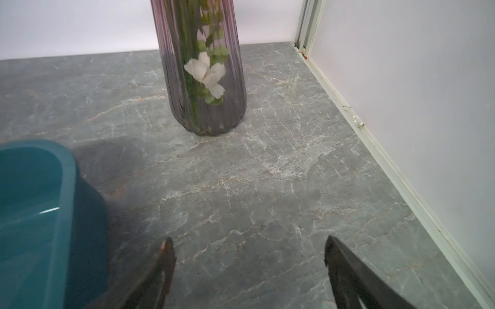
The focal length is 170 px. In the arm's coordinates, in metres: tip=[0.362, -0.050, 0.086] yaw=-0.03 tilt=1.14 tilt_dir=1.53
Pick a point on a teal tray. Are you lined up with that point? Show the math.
Teal tray: pixel (66, 174)
Where the gripper would land if lowered vertically: (248, 267)
Offset right in the image ≈ -0.121 m
Offset up in the image ≈ 0.039 m
Image right, in the arm's axes = (cos(yaw), sin(yaw)) = (cos(-0.03), sin(-0.03)) = (1.000, -0.030)
Image up, in the arm's axes = (-sin(yaw), cos(yaw)) = (0.030, 1.000)
Move = offset right * image right + offset up * image up = -0.121 * (1.000, -0.030) + 0.039 * (0.030, 1.000) = (-0.120, 0.043) m
New position = tip + move = (0.362, -0.050) + (-0.120, 0.043) = (0.242, -0.007) m
Length of the move = sqrt((-0.120)^2 + 0.043^2) = 0.127 m
Lined up (within 0.02 m)? 0.127 >= 0.02, so no
